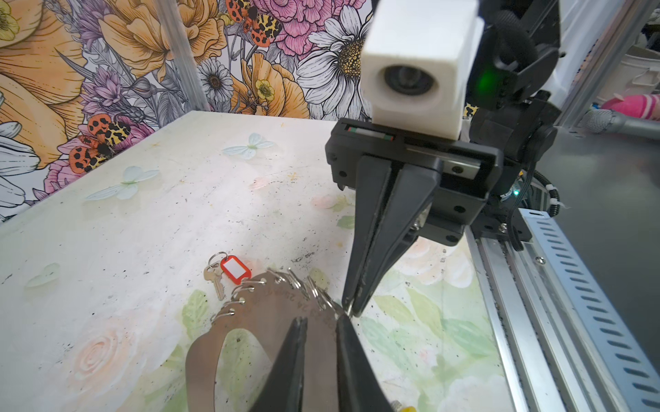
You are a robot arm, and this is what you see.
The forward distance from the fingertips along the approach axis to the red-tagged key is seventeen centimetres.
The left/right displacement of the red-tagged key relative to the tool tip is eleven centimetres left.
